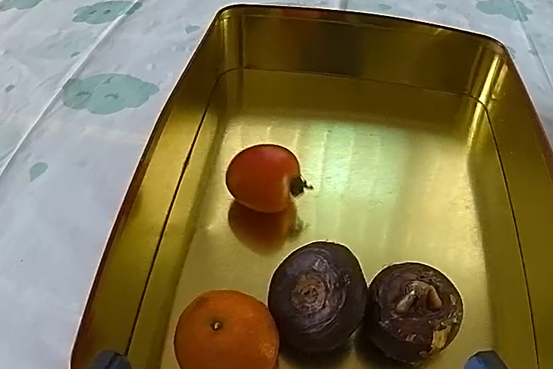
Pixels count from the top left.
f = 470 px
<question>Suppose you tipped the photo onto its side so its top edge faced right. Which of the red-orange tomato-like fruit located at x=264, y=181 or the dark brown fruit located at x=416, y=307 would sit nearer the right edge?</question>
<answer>the red-orange tomato-like fruit</answer>
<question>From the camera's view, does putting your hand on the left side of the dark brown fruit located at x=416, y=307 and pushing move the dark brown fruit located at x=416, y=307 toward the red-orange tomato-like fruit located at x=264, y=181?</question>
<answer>no</answer>
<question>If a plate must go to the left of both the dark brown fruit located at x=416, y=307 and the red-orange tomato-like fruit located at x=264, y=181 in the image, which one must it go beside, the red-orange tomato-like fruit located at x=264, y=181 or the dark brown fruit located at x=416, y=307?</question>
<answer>the red-orange tomato-like fruit</answer>
